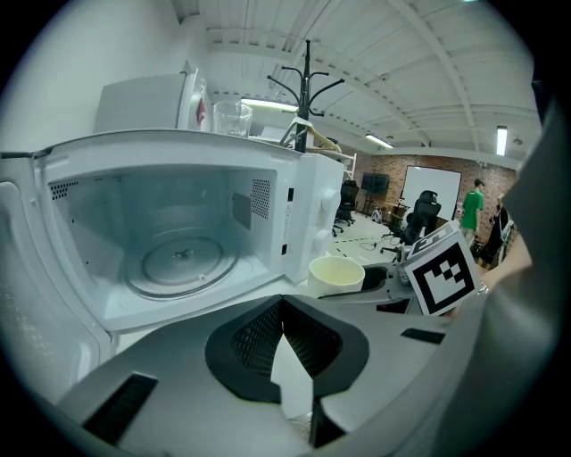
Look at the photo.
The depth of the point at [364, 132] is 341.9 cm.
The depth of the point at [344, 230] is 287.2 cm.
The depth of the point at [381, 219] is 392.0 cm.
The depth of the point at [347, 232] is 280.3 cm.
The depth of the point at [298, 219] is 22.7 cm.
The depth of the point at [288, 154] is 18.8 cm.
